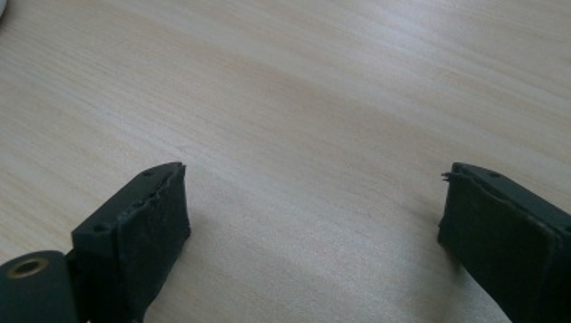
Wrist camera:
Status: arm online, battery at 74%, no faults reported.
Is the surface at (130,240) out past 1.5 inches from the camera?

Yes.

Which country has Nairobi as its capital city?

Nairobi is the capital city of Kenya.

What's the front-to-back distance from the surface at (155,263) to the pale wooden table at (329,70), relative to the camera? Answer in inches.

Roughly 2.6 inches.

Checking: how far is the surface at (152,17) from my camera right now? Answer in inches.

Roughly 6.0 inches.

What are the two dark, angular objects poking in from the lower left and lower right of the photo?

They are the two fingers of a gripper.

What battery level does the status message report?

74%

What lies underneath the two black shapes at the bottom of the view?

A pale tabletop with wood grain

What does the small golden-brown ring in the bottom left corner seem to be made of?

It seems to be made of a brass-like metal.

